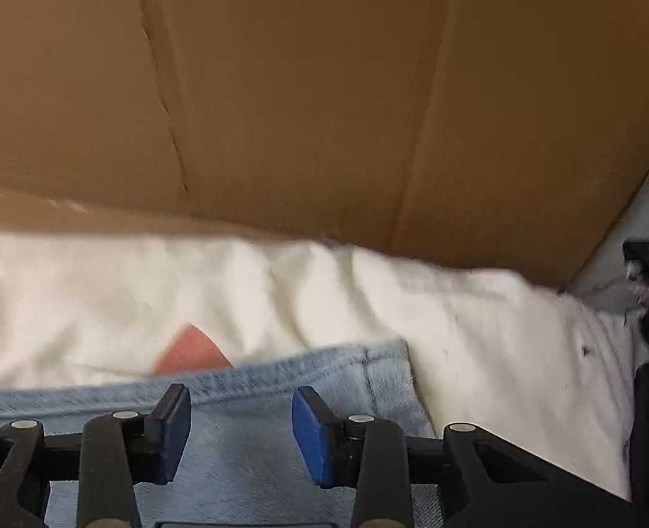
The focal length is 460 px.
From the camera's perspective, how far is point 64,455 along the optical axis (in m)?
0.07

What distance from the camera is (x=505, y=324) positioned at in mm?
195

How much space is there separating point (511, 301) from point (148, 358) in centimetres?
16.6

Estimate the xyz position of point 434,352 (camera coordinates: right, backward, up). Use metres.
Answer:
(0.047, -0.186, -0.036)

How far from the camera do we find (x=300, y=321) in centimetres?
20.2

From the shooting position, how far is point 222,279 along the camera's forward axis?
214 mm

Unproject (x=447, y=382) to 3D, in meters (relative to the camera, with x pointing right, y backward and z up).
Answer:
(0.051, -0.178, -0.047)

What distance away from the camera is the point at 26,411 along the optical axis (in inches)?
5.93

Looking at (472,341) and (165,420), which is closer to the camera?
(165,420)

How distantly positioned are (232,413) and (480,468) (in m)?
0.10

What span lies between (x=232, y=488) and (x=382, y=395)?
0.224ft

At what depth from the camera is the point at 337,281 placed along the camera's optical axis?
21.3cm

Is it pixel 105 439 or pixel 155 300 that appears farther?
pixel 155 300

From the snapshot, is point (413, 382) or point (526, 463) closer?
point (526, 463)

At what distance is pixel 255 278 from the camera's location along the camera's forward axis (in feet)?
0.70

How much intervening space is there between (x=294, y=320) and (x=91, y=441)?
0.13m

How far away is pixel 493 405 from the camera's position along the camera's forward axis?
0.17 m
